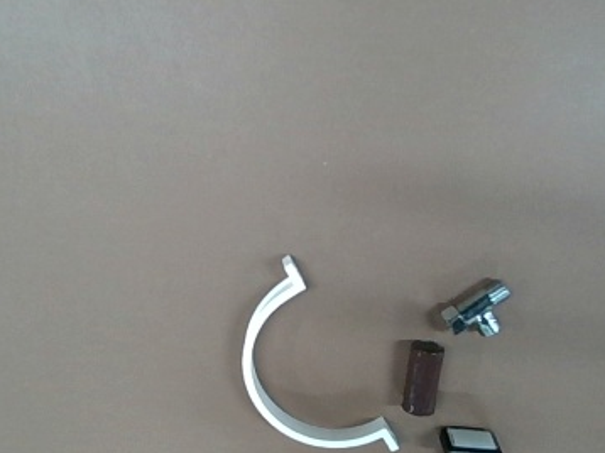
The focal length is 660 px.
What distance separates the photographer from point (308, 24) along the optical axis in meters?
0.524

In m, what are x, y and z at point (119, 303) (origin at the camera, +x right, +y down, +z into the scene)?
(-0.159, 0.067, 0.563)

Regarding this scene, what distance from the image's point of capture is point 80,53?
1.716ft

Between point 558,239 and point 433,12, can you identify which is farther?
point 558,239

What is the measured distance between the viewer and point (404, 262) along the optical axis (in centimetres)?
56.4

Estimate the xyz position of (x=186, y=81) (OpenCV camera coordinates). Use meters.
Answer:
(-0.092, -0.114, 0.530)

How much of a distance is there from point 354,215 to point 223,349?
0.164 m

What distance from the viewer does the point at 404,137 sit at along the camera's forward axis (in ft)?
1.783

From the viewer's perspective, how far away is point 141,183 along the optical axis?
544mm

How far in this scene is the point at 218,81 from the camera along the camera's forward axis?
53.1 cm

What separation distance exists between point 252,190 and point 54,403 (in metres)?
0.264

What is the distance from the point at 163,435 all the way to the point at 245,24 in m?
0.364

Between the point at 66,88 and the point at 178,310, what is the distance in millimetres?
202

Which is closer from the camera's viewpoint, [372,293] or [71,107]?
[71,107]

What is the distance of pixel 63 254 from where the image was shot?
1.815 feet

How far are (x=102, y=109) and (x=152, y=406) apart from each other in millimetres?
262

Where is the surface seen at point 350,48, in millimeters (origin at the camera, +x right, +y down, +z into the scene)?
(38, -140, 529)

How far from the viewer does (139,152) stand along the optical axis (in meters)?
0.539

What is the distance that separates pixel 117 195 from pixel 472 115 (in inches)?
11.75

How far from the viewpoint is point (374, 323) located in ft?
1.882
